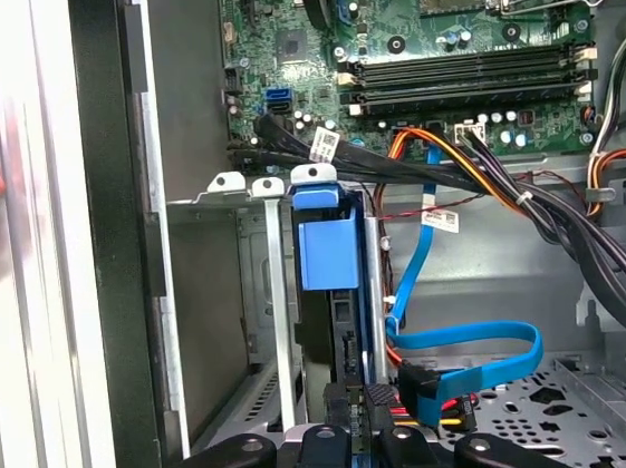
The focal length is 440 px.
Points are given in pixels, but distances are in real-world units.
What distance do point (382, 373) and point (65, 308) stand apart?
296 mm

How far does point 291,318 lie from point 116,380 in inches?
2.75

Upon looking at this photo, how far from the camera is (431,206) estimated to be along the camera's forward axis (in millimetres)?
256

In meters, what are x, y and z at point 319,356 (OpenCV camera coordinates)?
(0.003, 0.049, 0.178)

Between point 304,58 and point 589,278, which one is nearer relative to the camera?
point 589,278

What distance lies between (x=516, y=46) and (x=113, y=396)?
0.304 metres

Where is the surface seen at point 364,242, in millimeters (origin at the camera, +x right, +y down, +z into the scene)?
(21, 3, 180)

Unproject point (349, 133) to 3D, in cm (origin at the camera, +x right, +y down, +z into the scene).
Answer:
(2.6, -7.0, 30.5)

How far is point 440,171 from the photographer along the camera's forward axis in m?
0.252

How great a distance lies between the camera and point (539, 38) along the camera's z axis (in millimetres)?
284

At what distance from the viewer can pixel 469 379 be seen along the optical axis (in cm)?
16.4

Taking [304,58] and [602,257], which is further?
[304,58]

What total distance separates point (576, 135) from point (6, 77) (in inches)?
17.11

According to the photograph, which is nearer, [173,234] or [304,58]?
[173,234]

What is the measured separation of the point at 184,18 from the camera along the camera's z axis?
248 mm

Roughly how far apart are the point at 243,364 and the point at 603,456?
21.5 centimetres

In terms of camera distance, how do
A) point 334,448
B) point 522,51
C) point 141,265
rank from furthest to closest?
point 522,51 > point 141,265 > point 334,448

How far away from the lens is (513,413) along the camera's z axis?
248mm

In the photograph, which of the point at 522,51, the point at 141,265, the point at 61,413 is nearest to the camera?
the point at 141,265

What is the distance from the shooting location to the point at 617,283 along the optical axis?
0.192m

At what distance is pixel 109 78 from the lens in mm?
161

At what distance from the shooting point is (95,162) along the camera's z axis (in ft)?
0.535

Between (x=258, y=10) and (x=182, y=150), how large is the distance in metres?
0.146
